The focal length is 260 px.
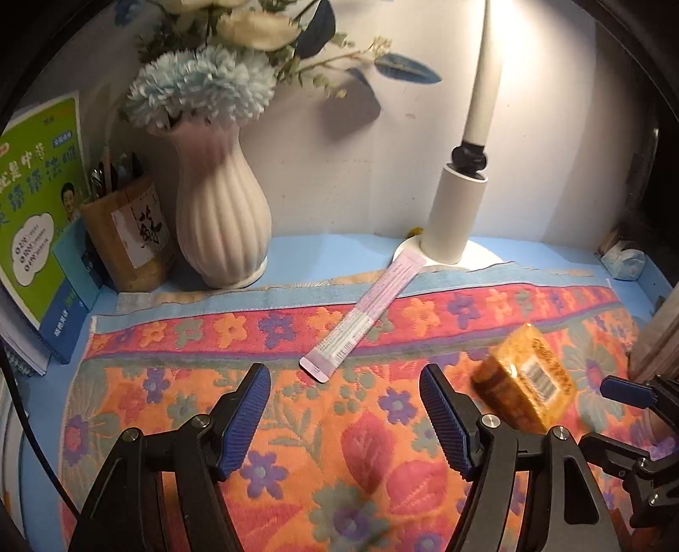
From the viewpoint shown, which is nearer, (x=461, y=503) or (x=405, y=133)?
(x=461, y=503)

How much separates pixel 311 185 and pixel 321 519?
11.66 inches

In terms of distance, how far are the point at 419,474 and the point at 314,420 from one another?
0.07 m

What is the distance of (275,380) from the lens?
16.5 cm

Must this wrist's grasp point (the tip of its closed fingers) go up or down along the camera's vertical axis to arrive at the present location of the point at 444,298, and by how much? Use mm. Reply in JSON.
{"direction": "up", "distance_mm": 34}

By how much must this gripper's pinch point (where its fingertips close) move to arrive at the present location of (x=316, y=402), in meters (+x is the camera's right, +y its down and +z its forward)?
(-0.015, 0.032, 0.027)

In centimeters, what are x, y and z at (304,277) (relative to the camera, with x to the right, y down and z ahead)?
(-3.7, -2.0, 25.7)

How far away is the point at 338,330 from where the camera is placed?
19.0 centimetres

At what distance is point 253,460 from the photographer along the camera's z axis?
0.412ft

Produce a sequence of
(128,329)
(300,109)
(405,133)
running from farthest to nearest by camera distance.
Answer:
(405,133)
(300,109)
(128,329)

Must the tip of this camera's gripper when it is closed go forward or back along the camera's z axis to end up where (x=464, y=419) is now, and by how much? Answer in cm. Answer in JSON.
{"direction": "back", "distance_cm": 5.8}

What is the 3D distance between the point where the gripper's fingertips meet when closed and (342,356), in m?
0.05

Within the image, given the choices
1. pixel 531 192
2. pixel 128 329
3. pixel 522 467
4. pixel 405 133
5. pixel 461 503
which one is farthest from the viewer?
pixel 531 192

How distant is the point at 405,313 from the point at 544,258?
31.5 centimetres

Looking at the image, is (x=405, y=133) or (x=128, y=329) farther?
(x=405, y=133)

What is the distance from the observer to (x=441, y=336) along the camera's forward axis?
0.19 metres

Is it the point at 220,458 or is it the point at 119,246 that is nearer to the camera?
the point at 220,458

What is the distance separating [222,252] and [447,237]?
0.21 meters

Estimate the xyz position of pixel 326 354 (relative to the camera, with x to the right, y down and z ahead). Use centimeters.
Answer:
(-1.0, 3.9, 17.9)

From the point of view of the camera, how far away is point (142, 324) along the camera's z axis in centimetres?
18.3

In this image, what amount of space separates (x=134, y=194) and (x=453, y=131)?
342 millimetres

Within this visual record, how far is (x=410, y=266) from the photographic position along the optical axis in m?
0.22

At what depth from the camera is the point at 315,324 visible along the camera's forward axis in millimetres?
196

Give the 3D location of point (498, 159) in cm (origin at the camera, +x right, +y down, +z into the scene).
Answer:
(20.3, -17.8, 25.8)

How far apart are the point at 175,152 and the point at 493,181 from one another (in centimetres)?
38.0

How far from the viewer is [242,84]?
10.7 centimetres

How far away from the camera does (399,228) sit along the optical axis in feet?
1.06
